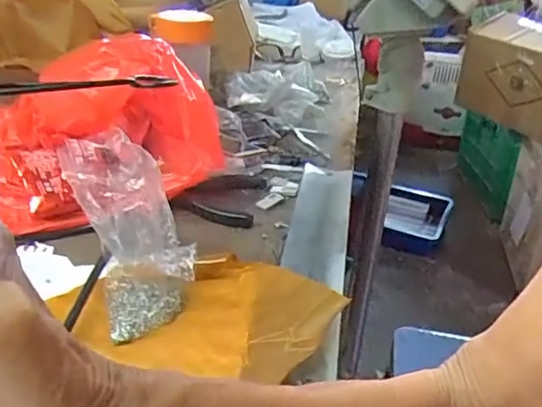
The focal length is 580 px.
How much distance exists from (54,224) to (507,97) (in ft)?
5.05

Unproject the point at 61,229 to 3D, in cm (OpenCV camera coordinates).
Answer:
(-18.5, 2.3, 51.1)

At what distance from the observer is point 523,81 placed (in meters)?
1.69

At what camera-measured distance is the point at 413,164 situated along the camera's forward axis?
2.73 metres

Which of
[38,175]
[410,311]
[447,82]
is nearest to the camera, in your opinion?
[38,175]

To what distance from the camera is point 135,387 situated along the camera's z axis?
0.22m

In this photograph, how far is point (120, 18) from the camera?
0.86 metres

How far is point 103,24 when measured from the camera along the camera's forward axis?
2.830ft

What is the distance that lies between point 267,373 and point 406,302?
138.4 cm

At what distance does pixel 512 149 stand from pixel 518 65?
12.19 inches

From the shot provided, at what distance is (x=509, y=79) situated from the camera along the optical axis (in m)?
1.72

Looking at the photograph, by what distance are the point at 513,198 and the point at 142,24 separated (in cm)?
138.4

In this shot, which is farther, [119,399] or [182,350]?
[182,350]

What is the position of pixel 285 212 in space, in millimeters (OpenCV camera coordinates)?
(14, 9, 581)

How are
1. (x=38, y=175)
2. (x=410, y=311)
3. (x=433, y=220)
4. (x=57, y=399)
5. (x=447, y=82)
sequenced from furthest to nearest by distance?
(x=447, y=82)
(x=433, y=220)
(x=410, y=311)
(x=38, y=175)
(x=57, y=399)

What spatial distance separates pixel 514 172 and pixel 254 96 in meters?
1.35

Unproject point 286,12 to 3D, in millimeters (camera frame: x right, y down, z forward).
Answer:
(44, -526, 1590)

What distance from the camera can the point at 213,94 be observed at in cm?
90.4

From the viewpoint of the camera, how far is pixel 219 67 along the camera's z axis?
35.75 inches

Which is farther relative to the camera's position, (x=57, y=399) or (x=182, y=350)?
(x=182, y=350)

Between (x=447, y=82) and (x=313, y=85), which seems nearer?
(x=313, y=85)

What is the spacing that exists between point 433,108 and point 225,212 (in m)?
2.24

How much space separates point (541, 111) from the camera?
5.618 ft
